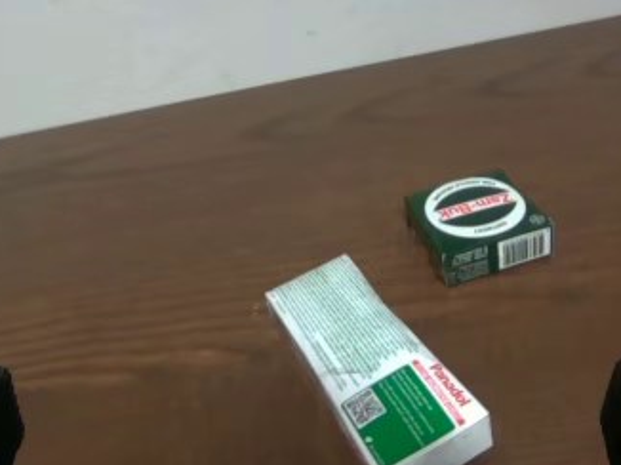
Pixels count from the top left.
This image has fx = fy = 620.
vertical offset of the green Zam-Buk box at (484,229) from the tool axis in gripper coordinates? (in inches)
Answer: 4.0 inches down.
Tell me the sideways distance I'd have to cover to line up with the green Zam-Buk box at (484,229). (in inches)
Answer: 4.0 inches to the right.
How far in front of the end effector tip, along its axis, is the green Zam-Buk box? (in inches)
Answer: 8.6 inches.
